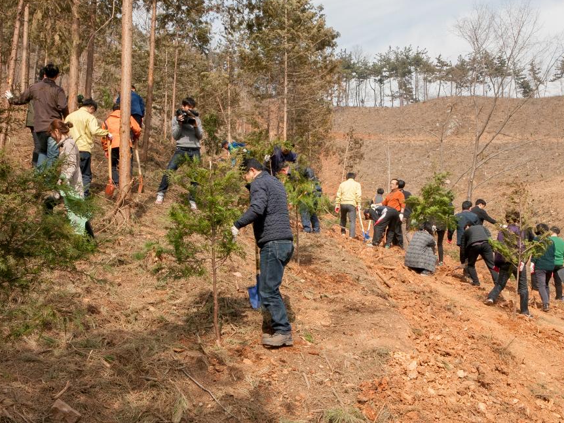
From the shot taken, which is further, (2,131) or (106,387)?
(106,387)

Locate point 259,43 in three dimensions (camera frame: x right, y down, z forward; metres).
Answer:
(-0.85, -6.35, 19.49)

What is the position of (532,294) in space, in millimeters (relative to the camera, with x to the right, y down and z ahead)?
(5987, 1983, 11971)

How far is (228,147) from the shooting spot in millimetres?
10193

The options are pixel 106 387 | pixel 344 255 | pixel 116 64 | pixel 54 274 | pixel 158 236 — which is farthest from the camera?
pixel 116 64

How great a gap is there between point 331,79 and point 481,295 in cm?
1691

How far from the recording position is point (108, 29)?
1095cm

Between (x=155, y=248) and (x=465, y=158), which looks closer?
(x=155, y=248)

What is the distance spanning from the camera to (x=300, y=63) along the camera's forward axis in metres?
20.4

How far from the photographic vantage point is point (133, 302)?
6080mm

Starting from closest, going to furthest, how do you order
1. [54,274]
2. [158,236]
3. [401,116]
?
[54,274] < [158,236] < [401,116]

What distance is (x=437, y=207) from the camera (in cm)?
1094

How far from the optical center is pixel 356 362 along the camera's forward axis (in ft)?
18.1

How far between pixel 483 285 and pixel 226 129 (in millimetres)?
15228

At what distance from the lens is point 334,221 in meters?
15.4

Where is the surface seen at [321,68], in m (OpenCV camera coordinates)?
(1.88, -6.67, 23.88)

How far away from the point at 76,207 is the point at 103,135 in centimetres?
566

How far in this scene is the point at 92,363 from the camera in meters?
4.73

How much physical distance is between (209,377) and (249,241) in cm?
480

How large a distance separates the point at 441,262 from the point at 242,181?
27.5 feet

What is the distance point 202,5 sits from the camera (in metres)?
10.7

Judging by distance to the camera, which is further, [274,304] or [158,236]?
[158,236]

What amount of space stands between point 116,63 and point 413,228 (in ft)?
37.2
